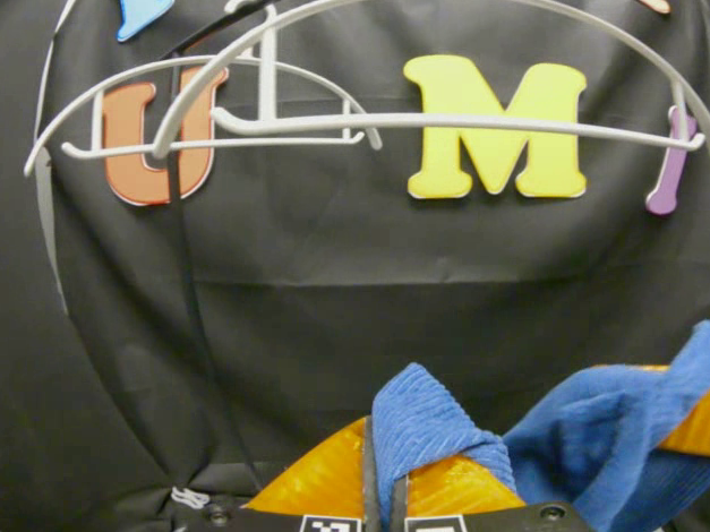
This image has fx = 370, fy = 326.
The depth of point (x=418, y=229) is 23.8 inches.
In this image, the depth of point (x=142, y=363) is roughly 28.7 inches.
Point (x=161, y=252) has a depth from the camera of 25.2 inches.
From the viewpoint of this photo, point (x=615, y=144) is 19.9 inches away.
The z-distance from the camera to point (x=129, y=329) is 27.5 inches.
